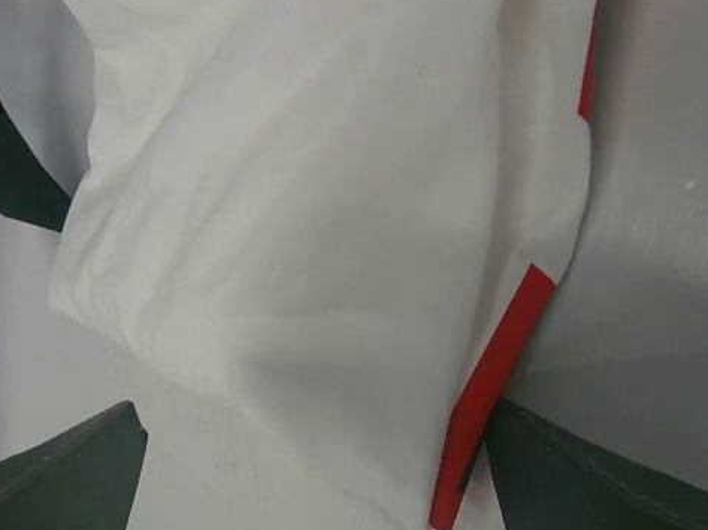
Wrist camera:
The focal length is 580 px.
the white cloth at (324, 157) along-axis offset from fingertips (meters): 0.06
